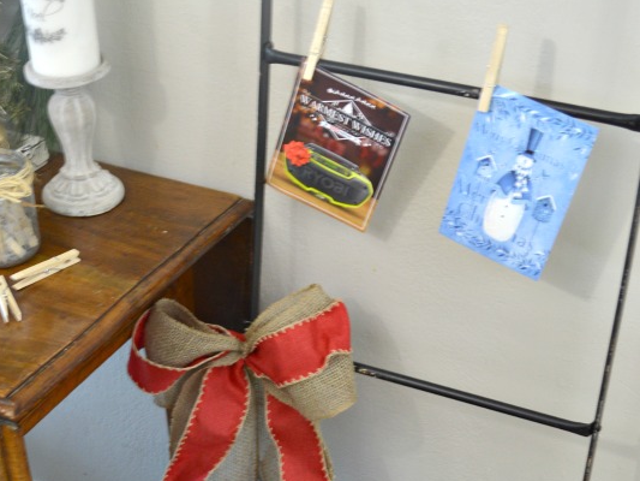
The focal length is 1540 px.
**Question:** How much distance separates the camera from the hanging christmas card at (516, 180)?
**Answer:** About 1.62 m from the camera.

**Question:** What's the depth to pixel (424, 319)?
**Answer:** Depth: 1.87 m.

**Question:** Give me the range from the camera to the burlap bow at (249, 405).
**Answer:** It's roughly 1.83 m from the lens.

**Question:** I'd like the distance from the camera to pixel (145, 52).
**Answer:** Maybe 1.84 m.

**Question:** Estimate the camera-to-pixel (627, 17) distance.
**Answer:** Around 1.60 m.

